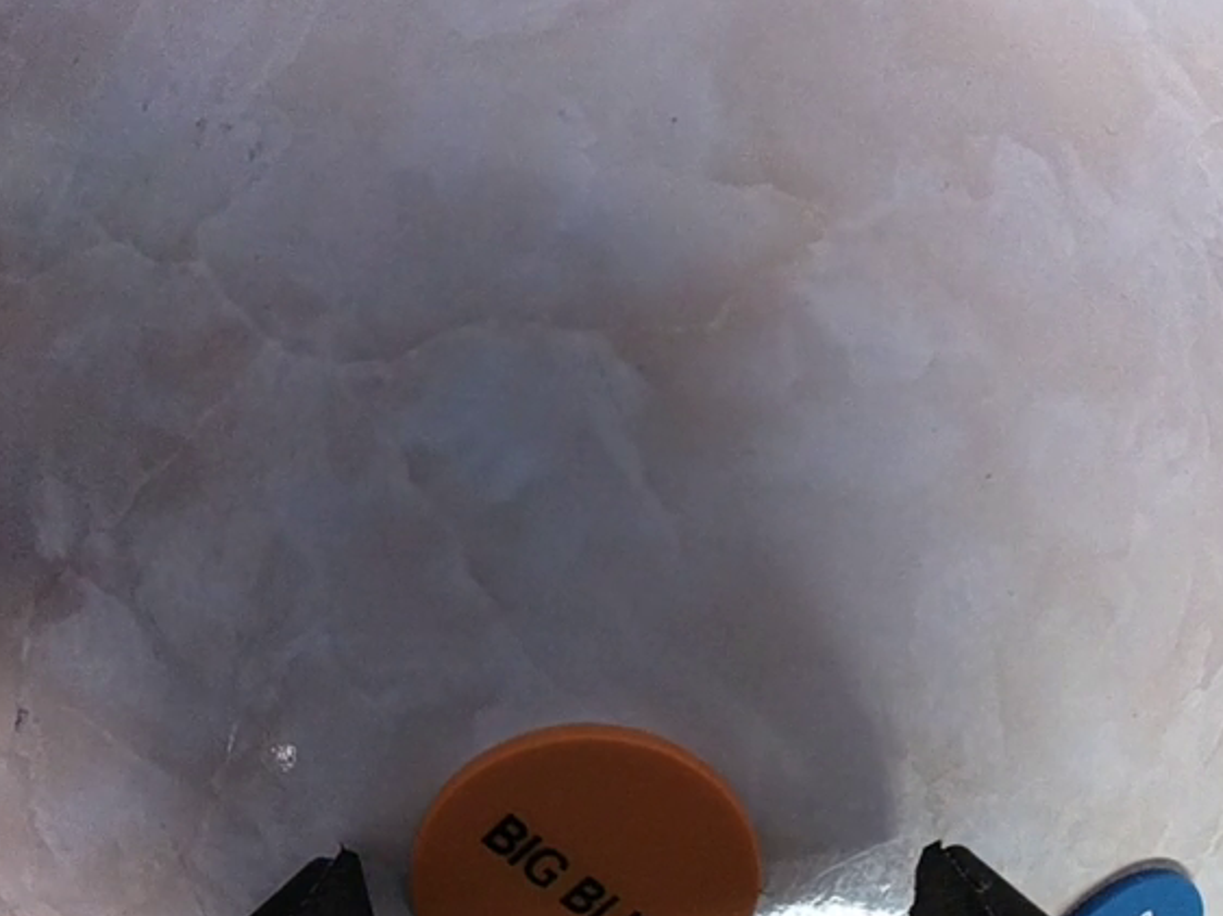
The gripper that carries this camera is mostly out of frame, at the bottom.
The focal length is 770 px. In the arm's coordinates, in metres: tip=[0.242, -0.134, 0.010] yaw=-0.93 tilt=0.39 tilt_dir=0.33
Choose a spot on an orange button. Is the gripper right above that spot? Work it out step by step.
Orange button: at (586, 877)
Spot straight below the gripper: (635, 889)
Offset right in the picture ≈ -0.007 m
Offset up in the picture ≈ 0.003 m
Picture right, in the arm's axes = (cos(yaw), sin(yaw)) = (cos(-0.93), sin(-0.93)) = (0.598, -0.802)
Picture up, in the arm's axes = (-sin(yaw), cos(yaw)) = (0.802, 0.598)
Move = offset right × picture right + offset up × picture up = -0.007 × (0.598, -0.802) + 0.003 × (0.802, 0.598) = (-0.002, 0.007) m
New position = tip + move = (0.242, -0.134) + (-0.002, 0.007) = (0.240, -0.127) m
Length of the move = √((-0.002)² + 0.007²) = 0.007 m
Lined up (within 0.02 m)? 0.007 < 0.02, so yes
